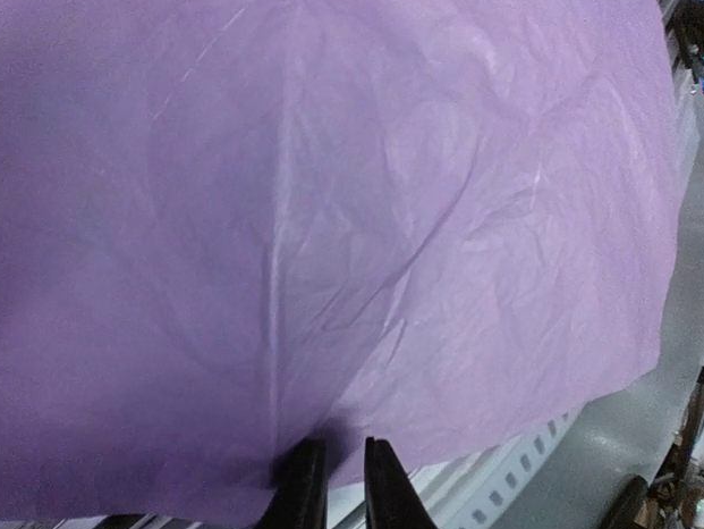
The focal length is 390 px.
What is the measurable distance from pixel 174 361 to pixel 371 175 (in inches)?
2.45

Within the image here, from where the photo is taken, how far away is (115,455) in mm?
70

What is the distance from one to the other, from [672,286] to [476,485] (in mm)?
237

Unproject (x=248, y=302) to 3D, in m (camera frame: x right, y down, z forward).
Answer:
(-0.022, 0.008, 0.081)

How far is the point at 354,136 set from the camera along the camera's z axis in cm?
8.8

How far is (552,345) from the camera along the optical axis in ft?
0.46

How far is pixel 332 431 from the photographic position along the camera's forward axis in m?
0.10

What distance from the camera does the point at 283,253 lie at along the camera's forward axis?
83 millimetres

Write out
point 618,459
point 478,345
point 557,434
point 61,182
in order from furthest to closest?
point 618,459
point 557,434
point 478,345
point 61,182

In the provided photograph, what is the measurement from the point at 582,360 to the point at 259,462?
0.15 metres

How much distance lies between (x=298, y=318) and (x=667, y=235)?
24.7 centimetres

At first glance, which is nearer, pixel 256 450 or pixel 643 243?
pixel 256 450

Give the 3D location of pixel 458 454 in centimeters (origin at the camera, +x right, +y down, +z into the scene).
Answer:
(3.9, 6.9, 12.5)

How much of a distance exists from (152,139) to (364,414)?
0.09 meters

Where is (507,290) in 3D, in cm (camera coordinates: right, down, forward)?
(5.2, 0.9, 12.3)

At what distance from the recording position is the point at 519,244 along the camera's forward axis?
0.405 feet

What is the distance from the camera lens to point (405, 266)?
10.0cm

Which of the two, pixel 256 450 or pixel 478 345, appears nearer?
pixel 256 450

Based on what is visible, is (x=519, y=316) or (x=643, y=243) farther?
(x=643, y=243)

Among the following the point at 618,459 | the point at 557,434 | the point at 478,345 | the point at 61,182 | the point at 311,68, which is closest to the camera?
the point at 61,182

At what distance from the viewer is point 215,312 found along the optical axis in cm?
7.8

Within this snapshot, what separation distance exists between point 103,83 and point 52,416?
0.07 metres

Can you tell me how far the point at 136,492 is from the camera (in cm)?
7.3
